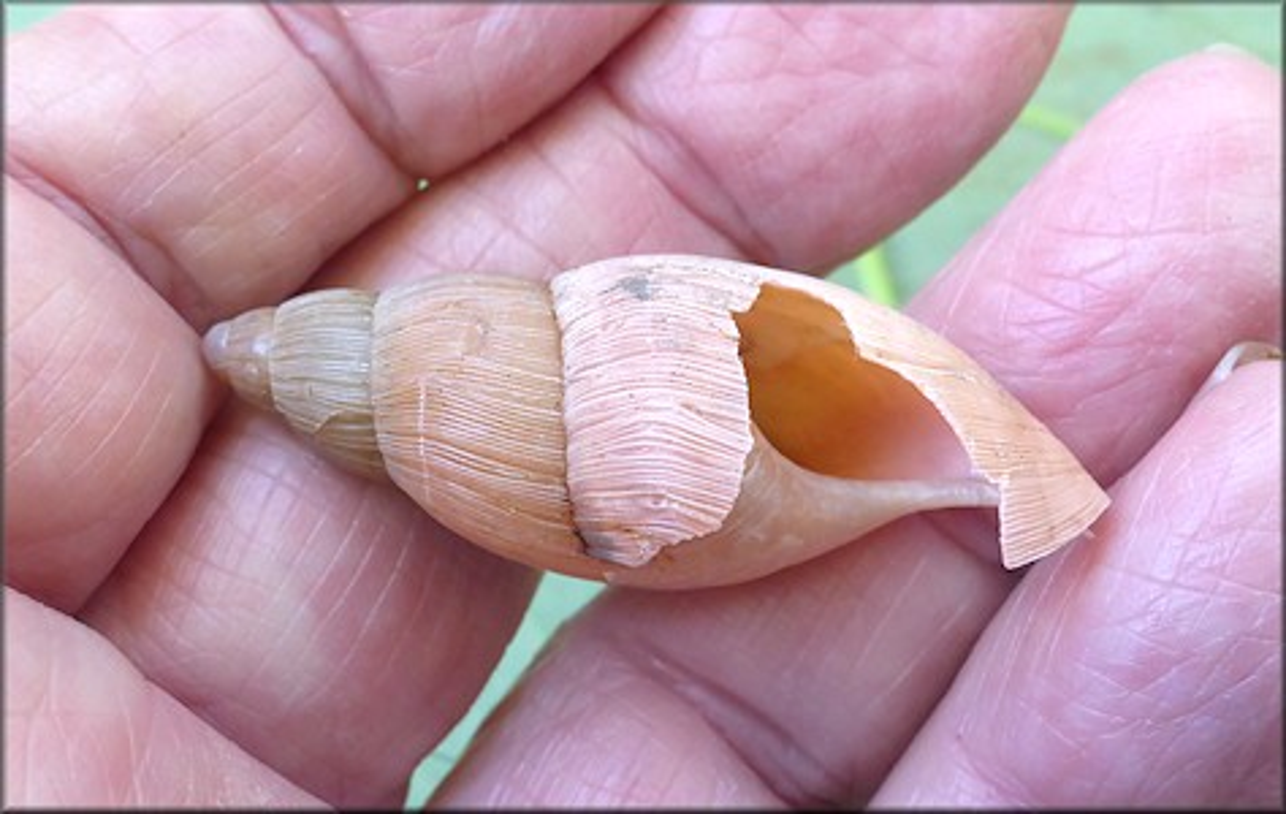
Report the depth value at the damaged snail shell at (652, 419).
=> 119 mm
between point (82, 454) and point (926, 120) which is further from camera
=> point (926, 120)
What's the camera's distance to point (571, 82)?
=> 143 mm
At what distance from the camera does point (885, 12) appear?
=> 146 mm
Roughly how far is the damaged snail shell at (652, 419) from point (82, 454) in the actual scene?
=> 35 mm
